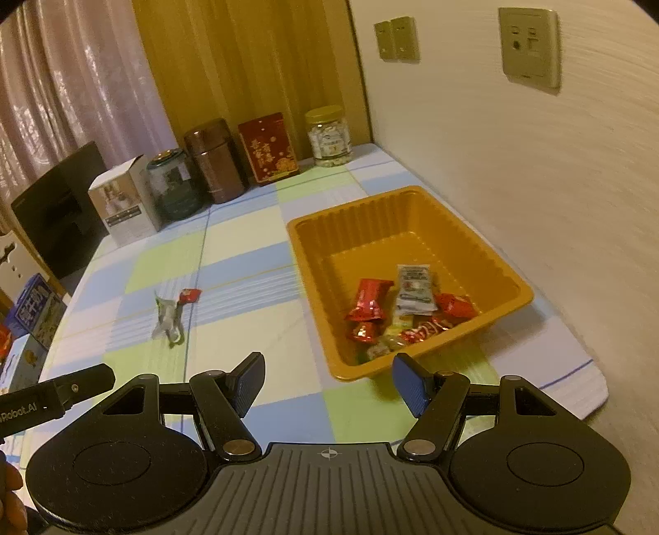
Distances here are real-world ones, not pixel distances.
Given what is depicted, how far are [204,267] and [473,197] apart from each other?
0.470 metres

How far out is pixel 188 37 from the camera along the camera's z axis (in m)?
0.491

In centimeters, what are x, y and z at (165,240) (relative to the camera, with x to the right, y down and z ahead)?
(-37.2, -10.2, 63.3)

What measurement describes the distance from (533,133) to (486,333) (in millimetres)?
234

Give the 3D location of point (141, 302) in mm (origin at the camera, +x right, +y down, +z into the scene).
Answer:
(-341, 31, 490)

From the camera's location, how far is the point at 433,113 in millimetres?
446

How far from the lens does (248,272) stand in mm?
484

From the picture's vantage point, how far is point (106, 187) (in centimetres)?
55.9

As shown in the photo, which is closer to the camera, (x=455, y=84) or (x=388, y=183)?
(x=455, y=84)

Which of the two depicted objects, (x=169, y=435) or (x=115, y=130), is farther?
(x=115, y=130)

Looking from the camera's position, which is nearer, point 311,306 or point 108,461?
point 108,461

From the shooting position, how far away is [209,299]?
455mm

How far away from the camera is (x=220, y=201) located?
2.295 feet

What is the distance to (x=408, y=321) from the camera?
33.3cm

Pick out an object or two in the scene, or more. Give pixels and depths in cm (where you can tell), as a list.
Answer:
- orange tray (313, 263)
- green-and-white packet (166, 314): 41.9 cm

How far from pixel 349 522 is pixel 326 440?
0.255m

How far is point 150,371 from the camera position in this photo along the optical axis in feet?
1.220

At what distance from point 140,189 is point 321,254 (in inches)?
19.22
